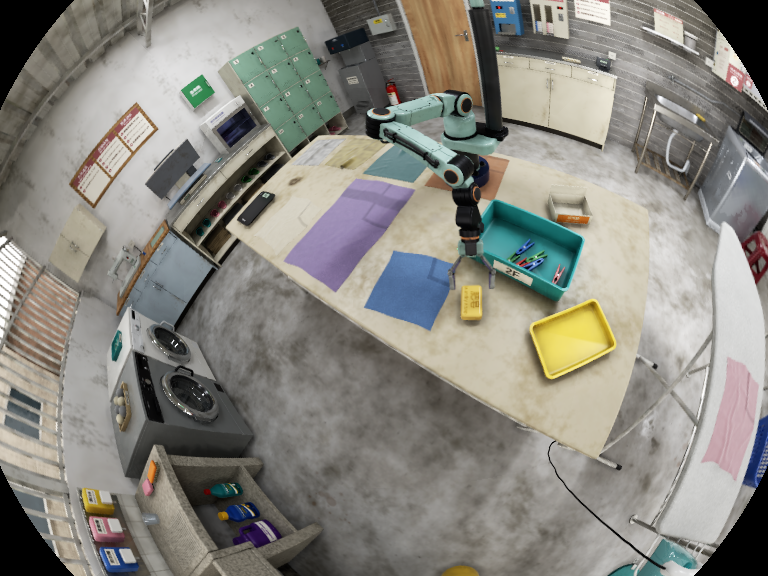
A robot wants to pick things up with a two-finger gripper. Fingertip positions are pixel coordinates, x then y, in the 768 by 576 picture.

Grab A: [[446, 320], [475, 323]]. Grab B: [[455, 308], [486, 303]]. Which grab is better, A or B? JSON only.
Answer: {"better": "B", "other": "slips"}

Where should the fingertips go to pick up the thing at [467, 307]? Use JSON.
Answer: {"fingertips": [[456, 305], [485, 304]]}

